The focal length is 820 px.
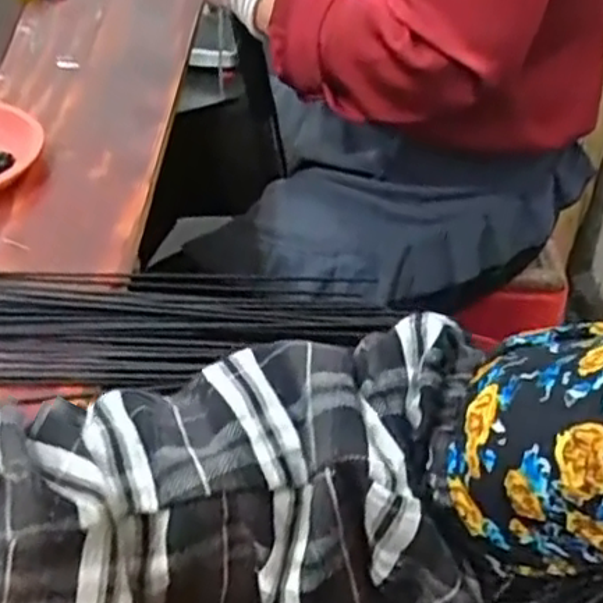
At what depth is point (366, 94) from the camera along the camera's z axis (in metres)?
0.691

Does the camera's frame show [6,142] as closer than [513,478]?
No

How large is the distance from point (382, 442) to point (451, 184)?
1.923 feet

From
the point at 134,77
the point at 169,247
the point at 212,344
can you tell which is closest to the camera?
the point at 212,344

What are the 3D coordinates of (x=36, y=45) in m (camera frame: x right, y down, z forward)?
(-0.261, -0.252, 0.818)

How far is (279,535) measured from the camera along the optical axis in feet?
0.904

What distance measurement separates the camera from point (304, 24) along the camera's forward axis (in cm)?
71.9

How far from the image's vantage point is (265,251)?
2.909ft

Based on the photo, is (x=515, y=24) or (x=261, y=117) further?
(x=261, y=117)

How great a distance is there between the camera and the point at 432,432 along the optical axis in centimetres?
28.8

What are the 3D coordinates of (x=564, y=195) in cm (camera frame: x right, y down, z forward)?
(26.5, -10.6, 84.4)

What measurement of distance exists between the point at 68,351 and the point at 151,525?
21.1 centimetres

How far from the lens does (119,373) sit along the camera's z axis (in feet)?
1.490

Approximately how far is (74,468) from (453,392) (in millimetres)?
134

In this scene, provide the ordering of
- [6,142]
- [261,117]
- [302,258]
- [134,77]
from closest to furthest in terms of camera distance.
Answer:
[6,142], [134,77], [302,258], [261,117]

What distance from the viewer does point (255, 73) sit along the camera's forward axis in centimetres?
94.5

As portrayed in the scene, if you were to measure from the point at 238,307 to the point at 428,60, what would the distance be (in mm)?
272

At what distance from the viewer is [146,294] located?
509mm

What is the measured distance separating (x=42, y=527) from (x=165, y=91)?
1.860 feet

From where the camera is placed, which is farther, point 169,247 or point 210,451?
point 169,247

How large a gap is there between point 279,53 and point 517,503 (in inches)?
22.52

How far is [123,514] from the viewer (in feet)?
0.889

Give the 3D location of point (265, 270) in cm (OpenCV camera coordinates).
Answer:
(-4.0, -3.3, 90.8)
